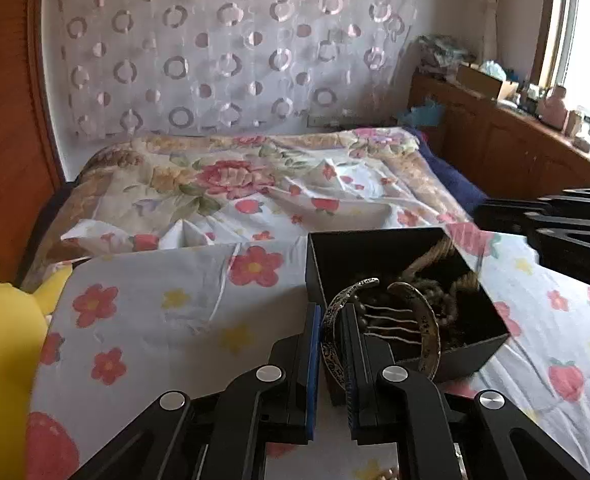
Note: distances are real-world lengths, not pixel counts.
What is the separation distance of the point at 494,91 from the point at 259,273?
171.1 cm

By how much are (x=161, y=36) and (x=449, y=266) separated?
6.250ft

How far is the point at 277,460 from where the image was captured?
0.547 ft

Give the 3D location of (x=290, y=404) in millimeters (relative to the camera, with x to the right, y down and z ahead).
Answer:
(-2, 41, 70)

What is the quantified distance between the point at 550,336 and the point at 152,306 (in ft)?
1.277

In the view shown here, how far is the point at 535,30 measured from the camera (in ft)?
3.754

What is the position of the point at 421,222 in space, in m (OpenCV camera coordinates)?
(0.284, -0.040, 0.663)

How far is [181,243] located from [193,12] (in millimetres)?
1551

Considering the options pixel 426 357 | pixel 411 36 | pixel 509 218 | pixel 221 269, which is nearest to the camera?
pixel 426 357

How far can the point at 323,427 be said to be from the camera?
18.5cm

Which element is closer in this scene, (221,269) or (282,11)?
(221,269)

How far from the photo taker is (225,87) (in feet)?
5.644

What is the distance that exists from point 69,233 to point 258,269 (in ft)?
1.983

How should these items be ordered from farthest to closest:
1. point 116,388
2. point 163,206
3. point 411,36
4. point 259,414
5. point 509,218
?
point 411,36, point 163,206, point 116,388, point 509,218, point 259,414

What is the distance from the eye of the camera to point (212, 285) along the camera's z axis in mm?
285

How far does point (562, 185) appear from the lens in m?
0.992

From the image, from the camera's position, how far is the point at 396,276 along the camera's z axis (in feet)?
0.923

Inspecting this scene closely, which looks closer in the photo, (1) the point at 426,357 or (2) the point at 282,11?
(1) the point at 426,357

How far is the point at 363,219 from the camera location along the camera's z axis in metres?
0.731

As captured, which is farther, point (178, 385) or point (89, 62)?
point (89, 62)

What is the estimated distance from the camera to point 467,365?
0.624ft

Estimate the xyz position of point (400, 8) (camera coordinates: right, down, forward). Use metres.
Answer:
(0.641, -1.520, 1.549)

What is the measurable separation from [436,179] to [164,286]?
40.44 inches
